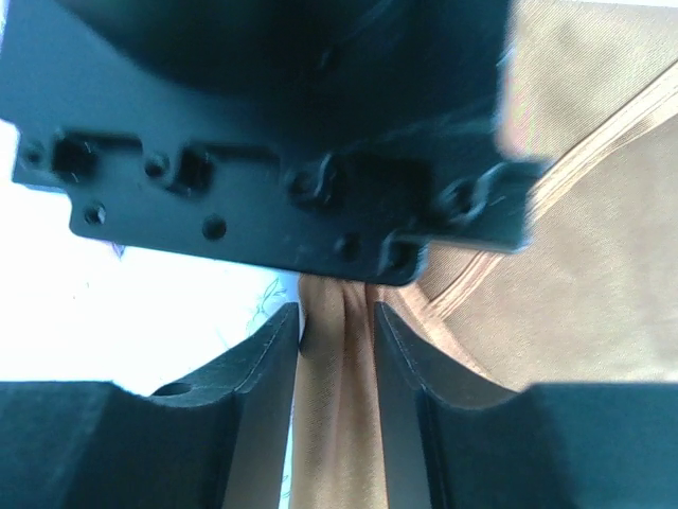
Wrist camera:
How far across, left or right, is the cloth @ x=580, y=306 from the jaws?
101 millimeters to the right

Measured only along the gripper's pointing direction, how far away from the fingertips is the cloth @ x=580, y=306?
14 millimeters

